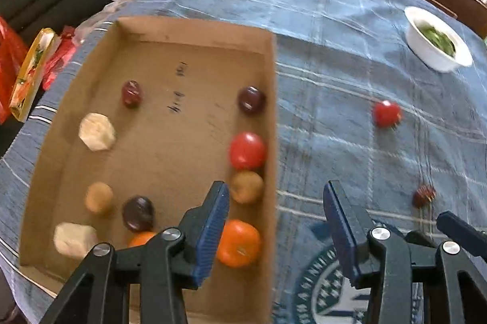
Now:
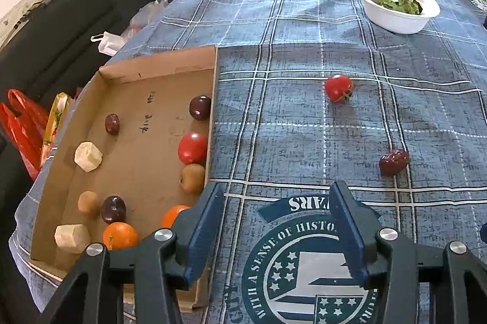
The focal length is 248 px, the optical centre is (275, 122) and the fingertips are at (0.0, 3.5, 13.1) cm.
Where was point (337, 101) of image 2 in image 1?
[383, 126]
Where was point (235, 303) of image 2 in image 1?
[283, 319]
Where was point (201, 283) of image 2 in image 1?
[261, 303]
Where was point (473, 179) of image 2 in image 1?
[473, 220]
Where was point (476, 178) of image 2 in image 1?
[474, 219]
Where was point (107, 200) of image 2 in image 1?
[131, 201]
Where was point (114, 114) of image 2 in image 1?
[135, 82]
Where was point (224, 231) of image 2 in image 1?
[276, 247]
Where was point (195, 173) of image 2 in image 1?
[254, 185]
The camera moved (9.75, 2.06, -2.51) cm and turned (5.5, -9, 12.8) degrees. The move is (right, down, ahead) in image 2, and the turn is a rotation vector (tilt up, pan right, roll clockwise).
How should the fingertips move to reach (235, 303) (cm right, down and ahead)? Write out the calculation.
Match in image 1: (283, 319)
Lens distortion: too large to triangulate
Depth ~ 15.7 cm
Right of the camera ~ -3.2 cm
Down from the camera ~ 14.4 cm
From the fingertips = (right, down, depth) - fingertips = (-3.2, 14.4, 15.7) - (0.0, 3.5, 13.1) = (-3.2, 10.9, 2.6) cm
If I closed now, would that point be between the fingertips? no
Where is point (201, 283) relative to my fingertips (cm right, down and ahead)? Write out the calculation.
Match in image 1: (261, 303)
Lens distortion: too large to triangulate
Depth ~ 14.7 cm
Right of the camera ~ -5.4 cm
Down from the camera ~ 11.7 cm
From the fingertips = (right, down, depth) - fingertips = (-5.4, 11.7, 14.7) - (0.0, 3.5, 13.1) = (-5.4, 8.2, 1.6) cm
If I closed now, would that point be between the fingertips? no
